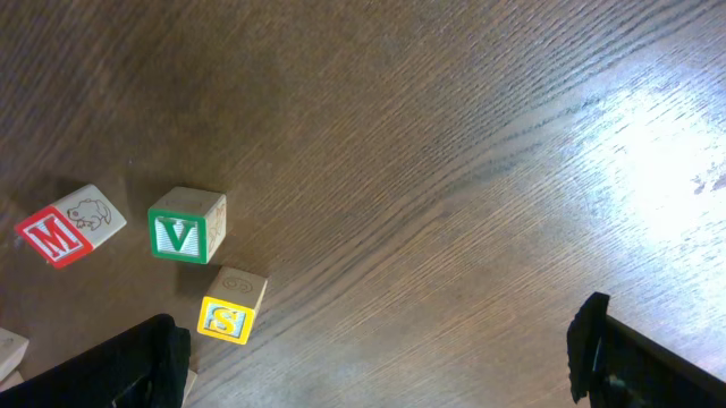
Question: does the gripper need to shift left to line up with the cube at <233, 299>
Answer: Yes

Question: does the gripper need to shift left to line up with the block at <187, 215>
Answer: Yes

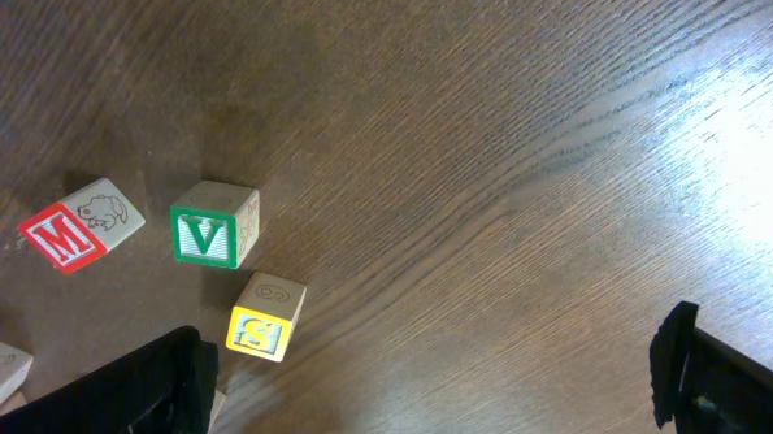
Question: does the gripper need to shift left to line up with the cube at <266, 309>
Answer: Yes

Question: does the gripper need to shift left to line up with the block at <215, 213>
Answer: Yes

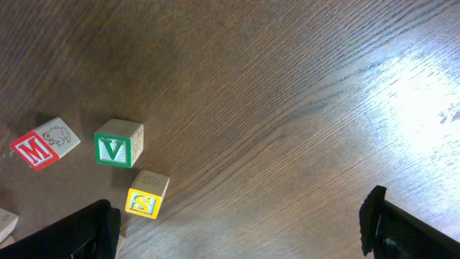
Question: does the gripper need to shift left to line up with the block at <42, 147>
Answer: Yes

